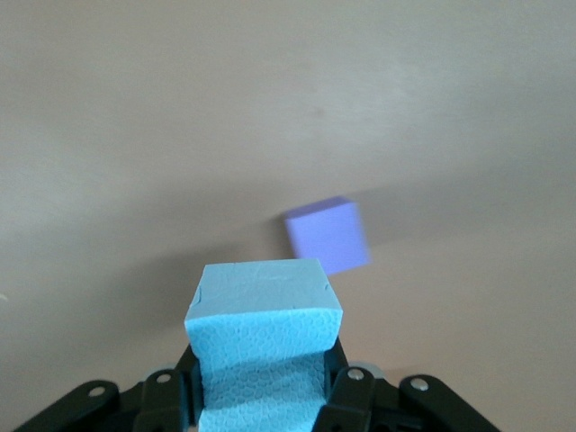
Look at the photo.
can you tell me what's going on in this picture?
it's a close view of a black gripper with a light blue block-shaped piece at its middle, and a purple block sits on the plain surface just beyond it.
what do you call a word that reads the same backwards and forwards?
a palindrome
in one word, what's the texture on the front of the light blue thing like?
bumpy
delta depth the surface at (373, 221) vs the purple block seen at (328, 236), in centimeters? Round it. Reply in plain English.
by 6 cm
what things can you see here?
there's a purple block, a light blue foam-like block and black gripper parts on a plain greyish surface.
